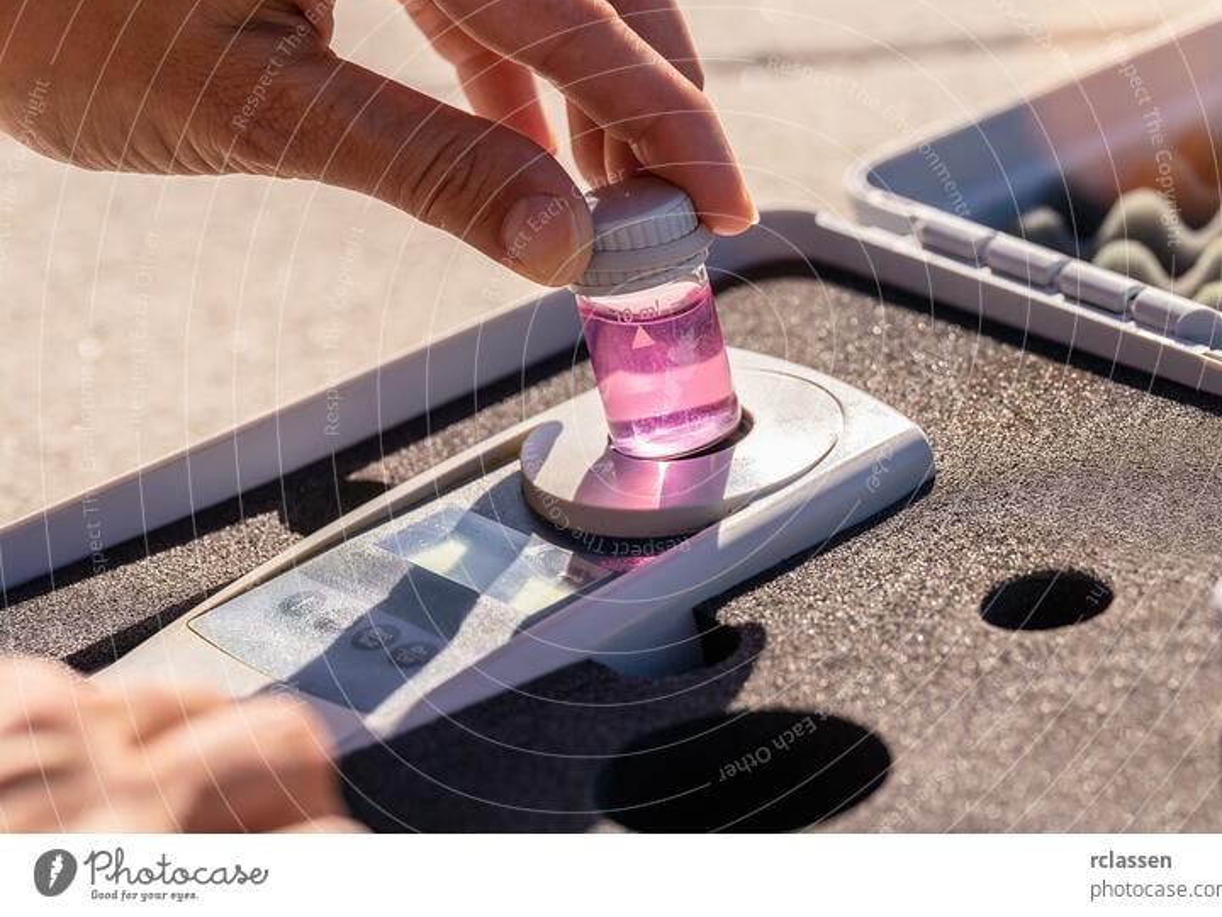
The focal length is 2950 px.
Give an estimate of the distance between the white cap at (642, 235) and the device button panel at (397, 605). Answer in meters. No need to be exact. Number only.

0.07

distance the digital analysis device at (540, 554) and the glass vial at (654, 323)
Answer in meters. No need to be exact. Number only.

0.04

If I'm looking through this camera, how far away is the glass vial at (654, 323)? Answer in meters. No need to be exact. Number only.

0.50

